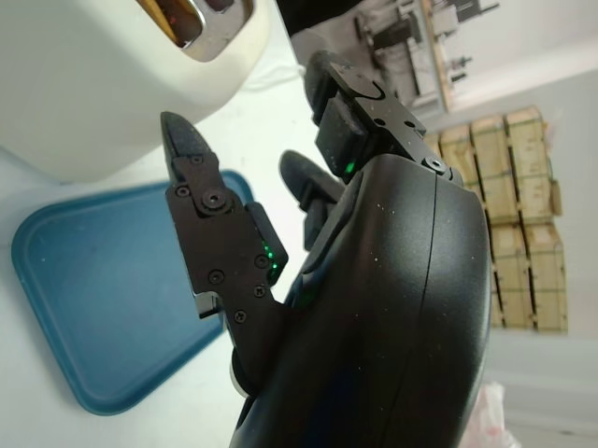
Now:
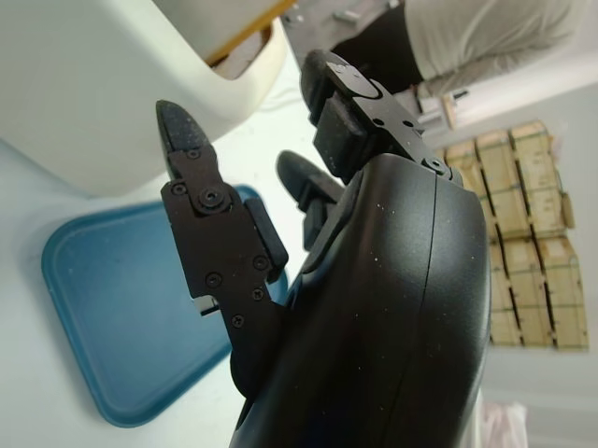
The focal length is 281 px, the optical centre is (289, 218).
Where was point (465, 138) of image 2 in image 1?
[460, 123]
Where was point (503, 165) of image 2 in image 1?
[496, 151]
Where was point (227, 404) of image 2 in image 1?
[210, 389]
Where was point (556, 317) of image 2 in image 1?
[538, 301]
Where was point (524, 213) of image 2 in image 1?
[514, 199]
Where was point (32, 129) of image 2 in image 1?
out of view
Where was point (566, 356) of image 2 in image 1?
[545, 338]
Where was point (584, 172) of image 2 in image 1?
[575, 160]
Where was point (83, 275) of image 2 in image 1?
[57, 265]
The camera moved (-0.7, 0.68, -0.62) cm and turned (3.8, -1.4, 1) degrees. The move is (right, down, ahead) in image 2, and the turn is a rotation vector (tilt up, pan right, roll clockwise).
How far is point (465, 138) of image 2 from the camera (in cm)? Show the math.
Same point in image 1: (460, 123)
Lens distortion: small
Without the rotation = (460, 123) rotated by (-3.8, 1.4, -1) degrees = (464, 139)
Parallax in x = 464 - 465 = -1 px, too small to triangulate
Estimated depth ≈ 290.4 cm
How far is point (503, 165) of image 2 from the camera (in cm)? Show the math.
Same point in image 1: (496, 151)
Lens distortion: small
Without the rotation = (496, 151) rotated by (-3.8, 1.4, -1) degrees = (503, 166)
Parallax in y = 166 - 165 = 1 px, too small to triangulate
Estimated depth ≈ 263.8 cm
